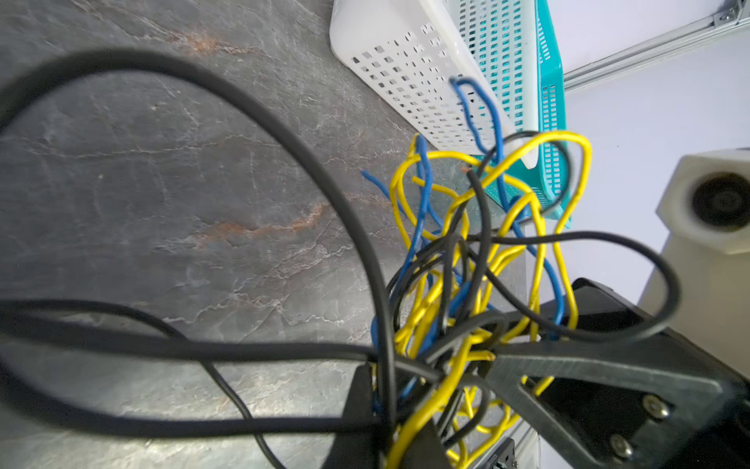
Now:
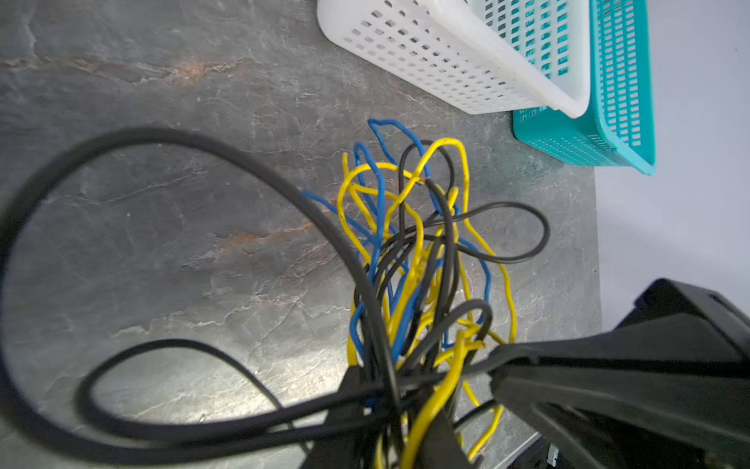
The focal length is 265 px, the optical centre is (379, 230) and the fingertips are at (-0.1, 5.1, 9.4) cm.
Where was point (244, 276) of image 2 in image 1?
[224, 269]
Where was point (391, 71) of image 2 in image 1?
[385, 99]
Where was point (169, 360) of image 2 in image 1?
[118, 364]
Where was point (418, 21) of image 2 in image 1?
[427, 60]
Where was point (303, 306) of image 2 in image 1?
[283, 312]
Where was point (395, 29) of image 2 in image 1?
[404, 61]
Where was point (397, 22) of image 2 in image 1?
[409, 55]
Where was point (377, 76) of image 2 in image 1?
[371, 100]
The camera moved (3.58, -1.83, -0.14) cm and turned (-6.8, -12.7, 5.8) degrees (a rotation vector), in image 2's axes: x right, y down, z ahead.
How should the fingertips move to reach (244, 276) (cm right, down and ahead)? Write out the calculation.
In image 1: (224, 269)
Lens distortion: small
Corrected for the turn = (224, 269) rotated by (6.8, 12.7, -5.8) degrees = (299, 246)
Shift in x = 299 − 244 = 55 px
Pixels from centre = 299 − 379 = -80 px
Depth = (focal length × move right − pixels from centre × move ahead) / shift = (265 × 3.58 − (-80) × (-0.14)) / 55 = (948.7 − 11.2) / 55 = 937.5 / 55 = 17.0 cm
Right of the camera ≈ -8.7 cm
Down from the camera ≈ 2.7 cm
Offset = (right, down, depth) − fingertips = (-8.7, 2.7, 17.0) − (-0.1, 5.1, 9.4) = (-8.6, -2.4, 7.6) cm
Between the fingers? no
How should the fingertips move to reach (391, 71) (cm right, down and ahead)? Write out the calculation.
In image 1: (385, 99)
Lens distortion: small
Corrected for the turn = (385, 99) rotated by (6.8, 12.7, -5.8) degrees = (431, 50)
Shift in x = 431 − 391 = 40 px
Pixels from centre = 431 − 379 = 52 px
Depth = (focal length × move right − pixels from centre × move ahead) / shift = (265 × 3.58 − 52 × (-0.14)) / 40 = (948.7 − (-7.28)) / 40 = 955.98 / 40 = 23.9 cm
Right of the camera ≈ 1.0 cm
Down from the camera ≈ -13.4 cm
Offset = (right, down, depth) − fingertips = (1.0, -13.4, 23.9) − (-0.1, 5.1, 9.4) = (1.1, -18.5, 14.5) cm
Between the fingers? no
